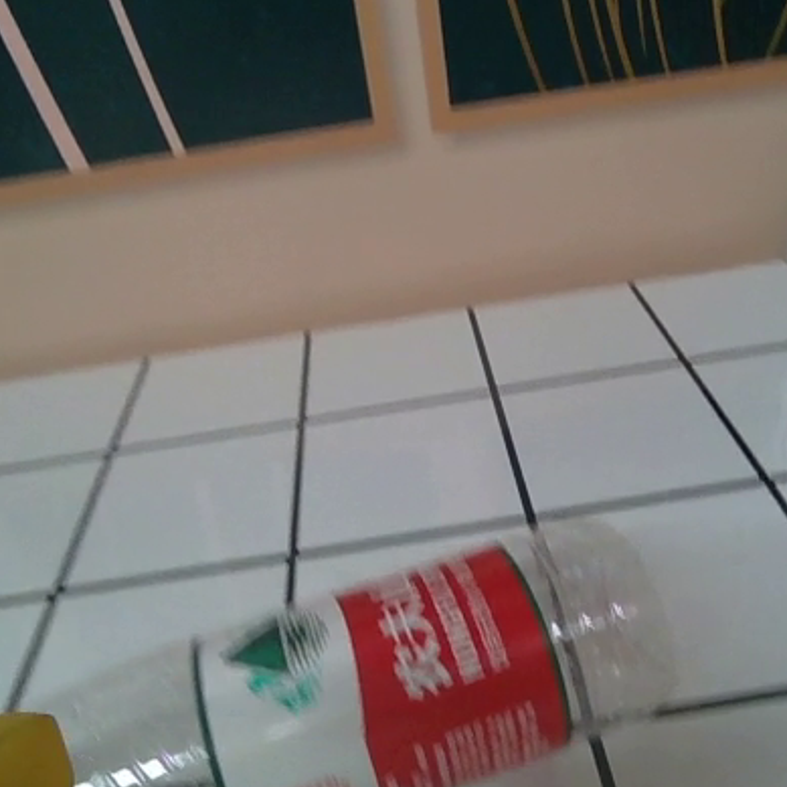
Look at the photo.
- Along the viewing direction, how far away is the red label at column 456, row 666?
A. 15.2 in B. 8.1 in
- B
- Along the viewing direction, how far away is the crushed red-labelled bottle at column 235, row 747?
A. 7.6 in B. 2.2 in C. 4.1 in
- A
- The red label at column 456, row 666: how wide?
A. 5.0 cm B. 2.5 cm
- A
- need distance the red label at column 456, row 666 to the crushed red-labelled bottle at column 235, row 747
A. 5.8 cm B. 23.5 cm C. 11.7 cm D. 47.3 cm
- A
